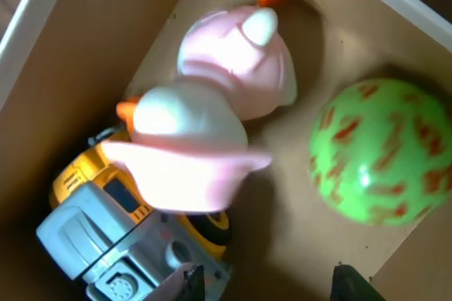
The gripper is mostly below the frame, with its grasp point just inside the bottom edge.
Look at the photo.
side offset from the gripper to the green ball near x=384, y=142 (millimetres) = right 49
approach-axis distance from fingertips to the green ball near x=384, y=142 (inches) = 2.9
